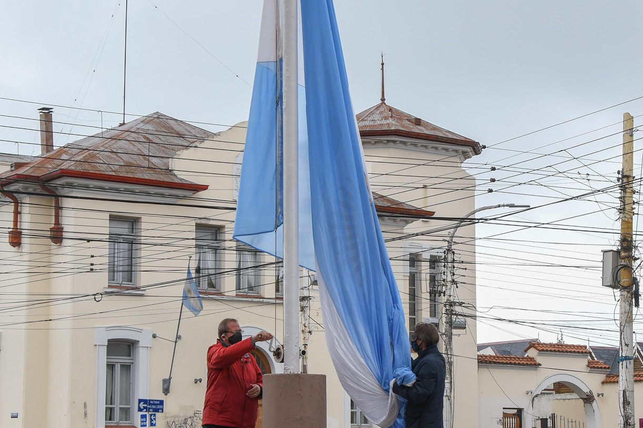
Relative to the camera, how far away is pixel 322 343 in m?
35.0

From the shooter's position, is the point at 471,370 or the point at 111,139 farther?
the point at 471,370

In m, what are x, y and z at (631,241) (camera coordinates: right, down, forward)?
(5.83, 0.51, 20.83)

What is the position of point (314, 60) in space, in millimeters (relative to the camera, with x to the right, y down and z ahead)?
(-67, -1481, 10830)

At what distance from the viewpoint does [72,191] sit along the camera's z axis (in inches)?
1258

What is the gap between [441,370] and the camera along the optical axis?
9.67 m

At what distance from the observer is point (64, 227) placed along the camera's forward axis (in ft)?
105

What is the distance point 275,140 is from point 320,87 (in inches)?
26.7

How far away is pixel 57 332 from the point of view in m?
31.9

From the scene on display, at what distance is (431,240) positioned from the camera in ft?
124

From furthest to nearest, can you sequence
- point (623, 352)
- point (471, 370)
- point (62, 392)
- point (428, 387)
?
1. point (471, 370)
2. point (62, 392)
3. point (623, 352)
4. point (428, 387)

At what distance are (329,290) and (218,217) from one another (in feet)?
78.4

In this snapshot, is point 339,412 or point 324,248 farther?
point 339,412

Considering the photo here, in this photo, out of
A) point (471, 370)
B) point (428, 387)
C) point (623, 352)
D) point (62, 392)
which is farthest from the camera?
point (471, 370)

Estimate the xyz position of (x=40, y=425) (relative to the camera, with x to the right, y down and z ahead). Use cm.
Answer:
(-794, 598, 3154)

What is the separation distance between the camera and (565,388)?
4748 centimetres

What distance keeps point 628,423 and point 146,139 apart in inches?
767

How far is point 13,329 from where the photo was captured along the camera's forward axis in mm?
32307

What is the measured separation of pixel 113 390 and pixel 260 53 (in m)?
22.8

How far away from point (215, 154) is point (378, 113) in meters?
9.57

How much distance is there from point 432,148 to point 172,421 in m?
14.8

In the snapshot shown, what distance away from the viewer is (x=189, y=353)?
33.2 metres

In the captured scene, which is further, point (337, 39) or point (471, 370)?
point (471, 370)
